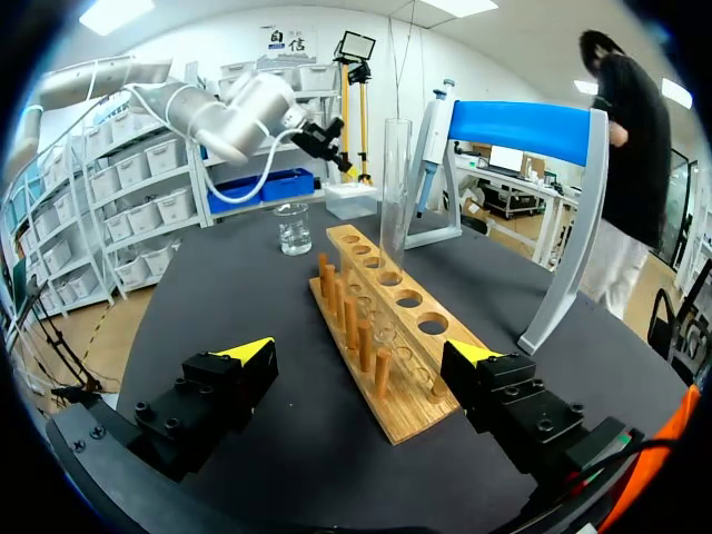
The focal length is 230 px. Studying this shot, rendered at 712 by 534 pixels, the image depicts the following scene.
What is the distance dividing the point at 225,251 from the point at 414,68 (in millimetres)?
2948

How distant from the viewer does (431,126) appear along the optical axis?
29.5 cm

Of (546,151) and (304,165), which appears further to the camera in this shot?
(304,165)

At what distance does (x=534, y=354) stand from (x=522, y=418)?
8.88 inches

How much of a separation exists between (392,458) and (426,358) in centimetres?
9.2

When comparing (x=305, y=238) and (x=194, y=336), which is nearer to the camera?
(x=194, y=336)

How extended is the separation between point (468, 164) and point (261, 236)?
201.3 cm

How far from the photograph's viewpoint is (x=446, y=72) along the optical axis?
2214 mm

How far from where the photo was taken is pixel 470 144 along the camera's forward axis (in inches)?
110.38

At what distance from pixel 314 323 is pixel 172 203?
1819 mm

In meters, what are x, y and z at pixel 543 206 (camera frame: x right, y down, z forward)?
(3.080, -0.901, 2.997)

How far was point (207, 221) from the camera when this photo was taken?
1.544m

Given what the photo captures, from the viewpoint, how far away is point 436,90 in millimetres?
264

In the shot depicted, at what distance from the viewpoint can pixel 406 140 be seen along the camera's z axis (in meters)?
0.148

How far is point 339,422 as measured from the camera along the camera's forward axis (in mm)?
162

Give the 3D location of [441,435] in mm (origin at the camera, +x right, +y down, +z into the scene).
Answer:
(65, 143, 143)

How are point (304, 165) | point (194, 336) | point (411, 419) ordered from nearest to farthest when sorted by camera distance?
point (411, 419) → point (194, 336) → point (304, 165)

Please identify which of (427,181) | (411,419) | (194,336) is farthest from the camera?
(427,181)

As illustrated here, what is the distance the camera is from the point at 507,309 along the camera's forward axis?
266 mm

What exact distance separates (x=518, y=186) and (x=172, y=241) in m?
2.919

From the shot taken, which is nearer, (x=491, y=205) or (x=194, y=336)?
(x=194, y=336)

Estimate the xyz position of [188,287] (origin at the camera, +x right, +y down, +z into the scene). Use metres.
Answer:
(-0.304, 0.049, 0.333)

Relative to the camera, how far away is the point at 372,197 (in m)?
0.574
